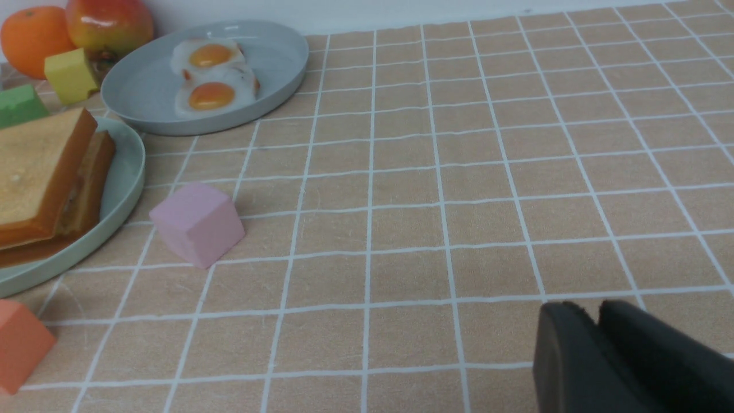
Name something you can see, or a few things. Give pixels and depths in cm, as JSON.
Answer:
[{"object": "sandwich", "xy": [34, 172], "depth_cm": 32.8}]

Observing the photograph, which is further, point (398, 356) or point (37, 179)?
point (37, 179)

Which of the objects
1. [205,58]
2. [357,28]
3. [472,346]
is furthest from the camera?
[357,28]

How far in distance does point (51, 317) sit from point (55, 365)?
3.7 cm

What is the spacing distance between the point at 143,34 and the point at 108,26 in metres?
0.032

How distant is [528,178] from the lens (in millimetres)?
354

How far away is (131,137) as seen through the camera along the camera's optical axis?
1.336 feet

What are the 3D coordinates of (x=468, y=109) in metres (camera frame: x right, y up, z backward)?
(0.073, 0.087, -0.424)

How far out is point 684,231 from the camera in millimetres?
306

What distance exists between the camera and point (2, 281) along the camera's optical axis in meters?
0.302

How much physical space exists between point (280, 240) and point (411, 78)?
0.709 feet

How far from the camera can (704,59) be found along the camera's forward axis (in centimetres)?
44.4

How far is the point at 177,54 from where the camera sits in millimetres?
513

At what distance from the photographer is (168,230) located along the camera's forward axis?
1.016 feet

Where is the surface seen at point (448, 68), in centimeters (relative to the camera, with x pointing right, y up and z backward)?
(6.5, 13.5, -47.6)

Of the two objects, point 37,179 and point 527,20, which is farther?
point 527,20

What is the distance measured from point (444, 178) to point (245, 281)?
0.496ft

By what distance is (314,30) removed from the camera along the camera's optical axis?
0.559 metres
